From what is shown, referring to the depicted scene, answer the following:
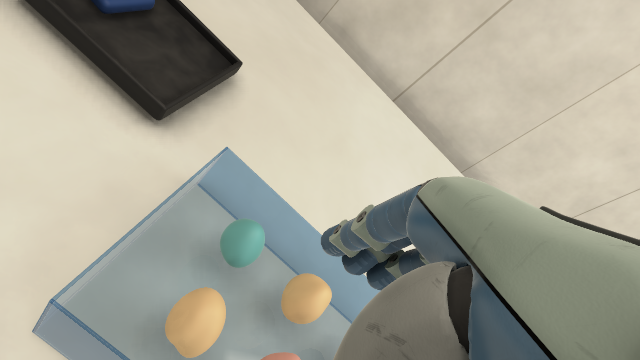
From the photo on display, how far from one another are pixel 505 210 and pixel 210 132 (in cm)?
54.5

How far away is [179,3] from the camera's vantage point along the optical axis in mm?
625

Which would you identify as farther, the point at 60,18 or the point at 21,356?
the point at 60,18

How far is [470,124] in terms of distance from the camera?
107.9cm

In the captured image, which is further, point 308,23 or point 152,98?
point 308,23

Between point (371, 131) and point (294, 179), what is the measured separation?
12.28 inches

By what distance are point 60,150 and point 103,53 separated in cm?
13.7

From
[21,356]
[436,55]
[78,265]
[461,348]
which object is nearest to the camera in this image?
[461,348]

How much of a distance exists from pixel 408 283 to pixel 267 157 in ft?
1.853

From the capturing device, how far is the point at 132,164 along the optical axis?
1.560 ft

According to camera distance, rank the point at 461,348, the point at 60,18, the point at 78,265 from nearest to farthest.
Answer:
the point at 461,348, the point at 78,265, the point at 60,18

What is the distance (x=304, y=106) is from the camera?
770 mm

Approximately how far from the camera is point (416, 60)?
3.404 ft

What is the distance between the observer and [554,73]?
0.938m

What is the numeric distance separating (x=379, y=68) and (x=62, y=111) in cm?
82.0

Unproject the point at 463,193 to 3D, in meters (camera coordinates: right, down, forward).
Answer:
(0.035, 0.003, 0.095)

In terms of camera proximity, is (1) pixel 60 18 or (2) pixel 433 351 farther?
(1) pixel 60 18

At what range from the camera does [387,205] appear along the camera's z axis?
0.136m

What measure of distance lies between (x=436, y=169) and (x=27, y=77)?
848 millimetres

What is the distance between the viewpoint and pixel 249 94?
683 millimetres

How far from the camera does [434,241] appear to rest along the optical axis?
92mm

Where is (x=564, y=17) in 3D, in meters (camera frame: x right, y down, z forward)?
(0.550, -0.366, 0.872)

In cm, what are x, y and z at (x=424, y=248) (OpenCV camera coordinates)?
(2.6, 1.7, 9.6)
